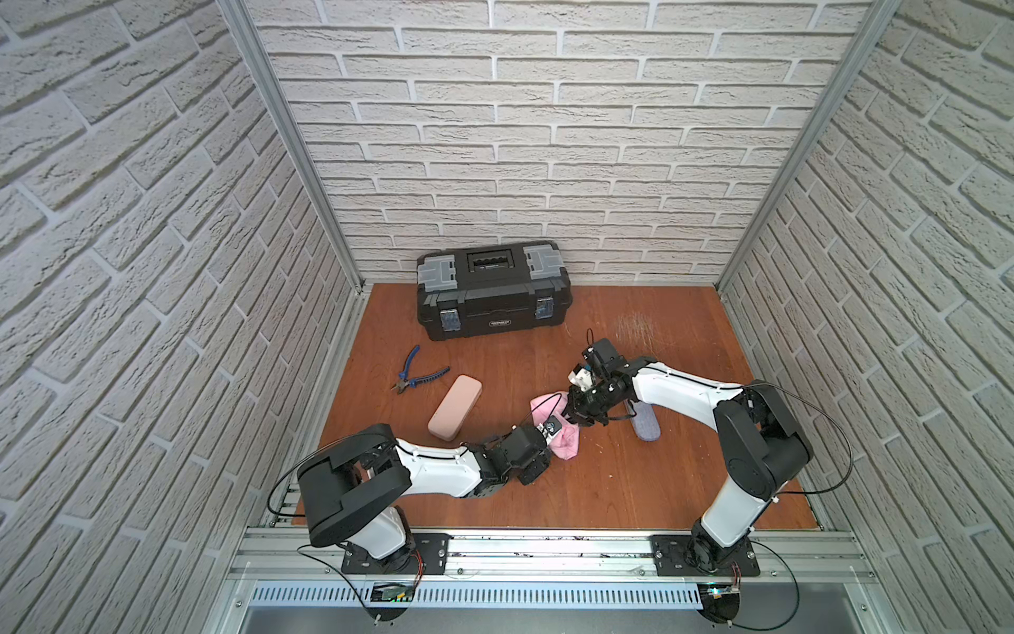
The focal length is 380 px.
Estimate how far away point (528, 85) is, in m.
0.818
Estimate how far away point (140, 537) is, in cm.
55.8
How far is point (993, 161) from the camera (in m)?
0.539
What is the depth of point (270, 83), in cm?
79.7
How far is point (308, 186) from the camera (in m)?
0.968
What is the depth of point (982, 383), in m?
0.554
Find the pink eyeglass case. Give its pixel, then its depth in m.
(450, 418), 0.918 m
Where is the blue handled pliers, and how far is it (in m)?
(404, 381), 0.985 m
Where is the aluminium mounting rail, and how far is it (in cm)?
(811, 557), 77.3 cm
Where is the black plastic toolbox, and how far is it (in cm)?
(467, 290), 97.2 cm
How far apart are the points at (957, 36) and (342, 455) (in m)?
1.085
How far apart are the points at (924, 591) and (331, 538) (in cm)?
94.5
